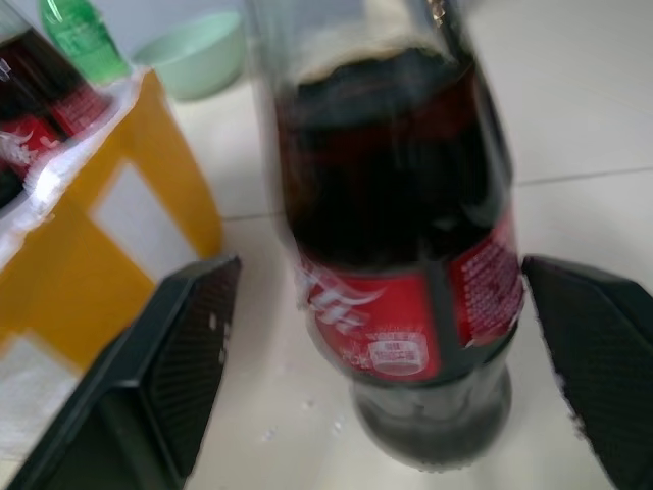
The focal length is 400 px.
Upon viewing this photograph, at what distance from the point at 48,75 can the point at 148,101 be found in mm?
43

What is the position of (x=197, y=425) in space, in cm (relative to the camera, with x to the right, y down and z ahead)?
(-2.2, 3.2, 7.1)

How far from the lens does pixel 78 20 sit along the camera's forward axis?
0.467 m

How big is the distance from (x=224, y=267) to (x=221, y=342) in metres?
0.017

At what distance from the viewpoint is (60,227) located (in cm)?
14.1

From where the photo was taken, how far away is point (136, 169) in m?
0.187

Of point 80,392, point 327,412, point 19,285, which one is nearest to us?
point 80,392

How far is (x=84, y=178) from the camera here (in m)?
0.155

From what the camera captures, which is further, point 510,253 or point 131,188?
point 131,188

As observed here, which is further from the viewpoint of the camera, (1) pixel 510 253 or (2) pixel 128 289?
(2) pixel 128 289

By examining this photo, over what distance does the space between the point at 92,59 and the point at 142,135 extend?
38.7 centimetres

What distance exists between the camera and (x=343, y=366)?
0.343ft

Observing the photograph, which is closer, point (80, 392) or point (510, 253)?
point (80, 392)

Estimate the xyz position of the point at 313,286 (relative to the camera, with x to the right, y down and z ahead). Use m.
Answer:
(-0.002, 0.010, 0.092)

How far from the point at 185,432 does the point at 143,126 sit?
170mm

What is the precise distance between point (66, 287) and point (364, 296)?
4.46 inches

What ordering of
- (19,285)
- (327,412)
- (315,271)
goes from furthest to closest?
(327,412) → (19,285) → (315,271)

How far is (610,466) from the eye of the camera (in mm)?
69

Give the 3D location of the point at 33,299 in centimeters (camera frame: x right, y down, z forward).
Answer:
(-9.2, 1.8, 12.8)

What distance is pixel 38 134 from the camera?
0.175m

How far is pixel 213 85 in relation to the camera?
1.471 ft

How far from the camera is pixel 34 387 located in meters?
0.134

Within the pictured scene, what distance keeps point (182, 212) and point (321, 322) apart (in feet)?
0.491
